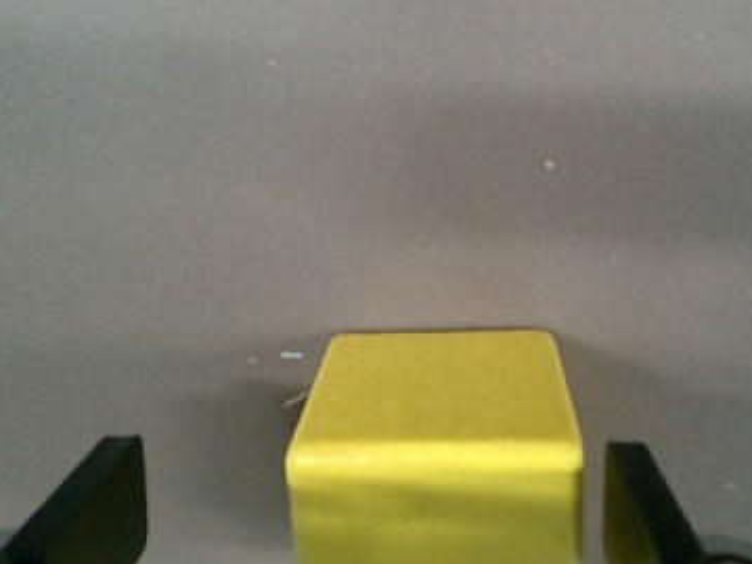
### Give a pixel on a yellow block, and its distance along the optical axis in centimetres. Answer "missing" if you can't see it.
(432,502), 13.5 cm

